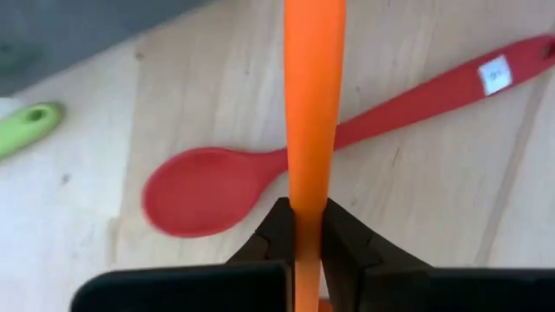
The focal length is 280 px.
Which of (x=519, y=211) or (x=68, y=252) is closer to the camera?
(x=519, y=211)

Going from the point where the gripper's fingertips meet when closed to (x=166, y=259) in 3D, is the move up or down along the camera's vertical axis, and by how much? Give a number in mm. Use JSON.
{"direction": "down", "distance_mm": 41}

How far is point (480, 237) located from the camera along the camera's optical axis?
0.136 m

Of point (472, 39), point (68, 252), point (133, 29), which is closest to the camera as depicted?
point (472, 39)

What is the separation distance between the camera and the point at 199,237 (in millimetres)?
160

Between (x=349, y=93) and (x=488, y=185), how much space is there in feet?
0.260

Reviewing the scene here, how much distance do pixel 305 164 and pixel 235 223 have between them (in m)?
0.081

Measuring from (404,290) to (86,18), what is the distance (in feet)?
0.636

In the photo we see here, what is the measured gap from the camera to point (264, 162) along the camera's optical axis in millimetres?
140

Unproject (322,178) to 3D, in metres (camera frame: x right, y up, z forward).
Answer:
(0.012, -0.006, 0.081)

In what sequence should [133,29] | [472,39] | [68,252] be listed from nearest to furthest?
[472,39]
[133,29]
[68,252]

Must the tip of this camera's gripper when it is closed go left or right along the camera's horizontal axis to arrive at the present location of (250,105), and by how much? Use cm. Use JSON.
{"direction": "left", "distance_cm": 2.5}

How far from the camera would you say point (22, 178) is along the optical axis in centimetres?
17.3

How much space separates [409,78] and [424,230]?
75 millimetres

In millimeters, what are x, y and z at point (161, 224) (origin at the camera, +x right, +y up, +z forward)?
(-62, -34, 147)

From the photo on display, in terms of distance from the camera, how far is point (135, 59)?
152mm

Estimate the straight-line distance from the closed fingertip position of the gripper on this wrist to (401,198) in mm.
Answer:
59

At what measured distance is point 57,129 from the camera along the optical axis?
164 mm

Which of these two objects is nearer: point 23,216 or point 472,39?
point 472,39

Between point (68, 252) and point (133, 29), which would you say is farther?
point (68, 252)

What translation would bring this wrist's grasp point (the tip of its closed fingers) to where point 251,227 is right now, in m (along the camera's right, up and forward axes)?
(-0.026, -0.019, 0.044)

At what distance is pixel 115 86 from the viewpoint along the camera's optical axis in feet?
0.511

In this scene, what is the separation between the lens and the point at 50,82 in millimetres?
161

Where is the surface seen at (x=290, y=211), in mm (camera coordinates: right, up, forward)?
(3, -17, 91)

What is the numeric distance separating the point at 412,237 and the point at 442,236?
14 millimetres

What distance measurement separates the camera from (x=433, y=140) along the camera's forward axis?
0.439 feet

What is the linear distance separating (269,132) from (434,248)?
0.333 ft
